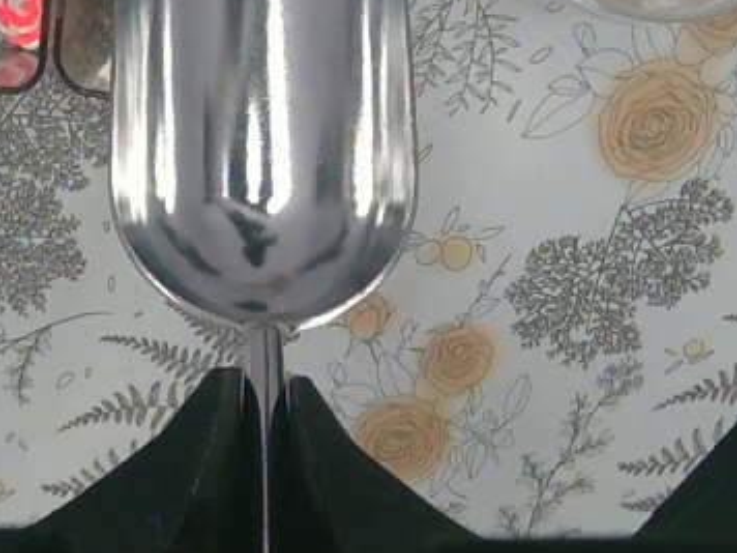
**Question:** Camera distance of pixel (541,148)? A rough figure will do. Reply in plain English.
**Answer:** From where the picture was taken, pixel (541,148) is about 11 inches away.

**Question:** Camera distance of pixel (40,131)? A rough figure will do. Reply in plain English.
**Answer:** From where the picture was taken, pixel (40,131) is about 10 inches away.

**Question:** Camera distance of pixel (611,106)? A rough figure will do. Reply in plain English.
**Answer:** From where the picture was taken, pixel (611,106) is about 11 inches away.

